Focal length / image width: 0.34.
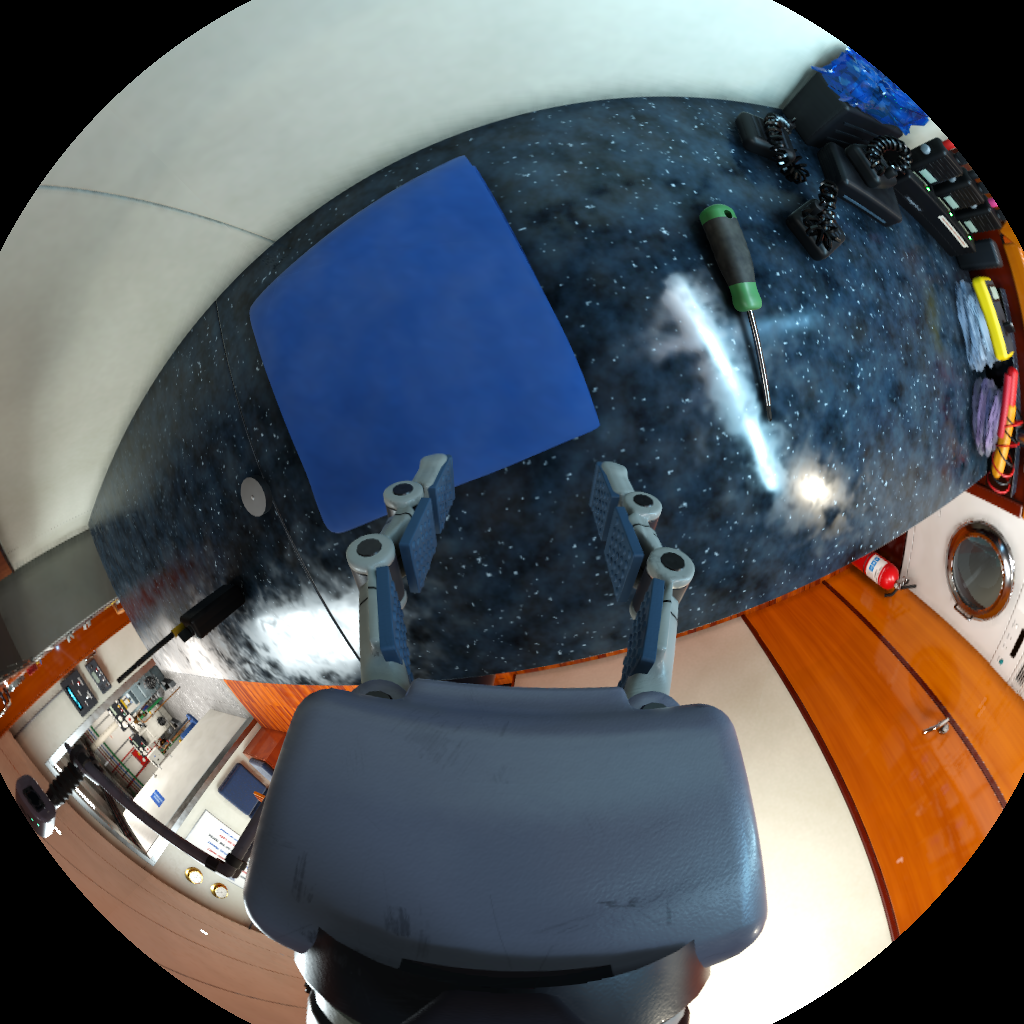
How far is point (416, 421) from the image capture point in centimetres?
27.6

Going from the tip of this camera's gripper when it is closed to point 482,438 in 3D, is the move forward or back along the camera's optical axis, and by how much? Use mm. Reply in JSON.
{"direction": "forward", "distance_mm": 132}

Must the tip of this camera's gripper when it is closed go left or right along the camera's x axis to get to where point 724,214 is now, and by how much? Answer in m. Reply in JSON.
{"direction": "right", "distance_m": 0.172}

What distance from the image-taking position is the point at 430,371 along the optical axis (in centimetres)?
26.5

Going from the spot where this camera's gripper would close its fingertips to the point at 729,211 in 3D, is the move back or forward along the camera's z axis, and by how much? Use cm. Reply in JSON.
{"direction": "forward", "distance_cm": 3.1}

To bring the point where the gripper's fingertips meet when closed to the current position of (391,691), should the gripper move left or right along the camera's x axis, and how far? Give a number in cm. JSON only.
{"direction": "left", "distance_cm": 2.8}

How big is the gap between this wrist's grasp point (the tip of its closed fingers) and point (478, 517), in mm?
186

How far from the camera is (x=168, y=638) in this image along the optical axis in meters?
0.28

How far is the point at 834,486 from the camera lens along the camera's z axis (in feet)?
0.85

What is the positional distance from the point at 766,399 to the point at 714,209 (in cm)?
17.6

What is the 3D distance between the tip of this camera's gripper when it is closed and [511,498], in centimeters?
17.3

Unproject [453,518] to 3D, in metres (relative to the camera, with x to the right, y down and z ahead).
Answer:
(-0.056, 0.006, 0.326)

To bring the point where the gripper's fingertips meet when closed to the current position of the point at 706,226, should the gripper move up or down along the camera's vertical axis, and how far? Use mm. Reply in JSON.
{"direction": "up", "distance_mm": 239}

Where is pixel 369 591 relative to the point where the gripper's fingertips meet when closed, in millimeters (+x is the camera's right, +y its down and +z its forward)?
(-41, 26, -57)

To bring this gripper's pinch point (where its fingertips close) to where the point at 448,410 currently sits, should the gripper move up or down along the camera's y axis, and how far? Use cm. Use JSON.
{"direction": "up", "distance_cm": 7.7}

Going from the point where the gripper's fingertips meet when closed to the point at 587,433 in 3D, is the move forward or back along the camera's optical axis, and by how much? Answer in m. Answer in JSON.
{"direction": "forward", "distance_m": 0.145}

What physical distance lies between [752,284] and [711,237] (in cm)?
5.3

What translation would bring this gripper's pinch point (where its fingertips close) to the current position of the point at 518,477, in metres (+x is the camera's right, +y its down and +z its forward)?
(0.001, -0.025, 0.165)

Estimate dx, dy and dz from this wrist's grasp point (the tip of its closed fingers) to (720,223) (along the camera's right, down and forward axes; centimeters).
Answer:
(16.8, -23.3, 3.8)

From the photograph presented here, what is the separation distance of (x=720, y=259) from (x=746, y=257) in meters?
0.02
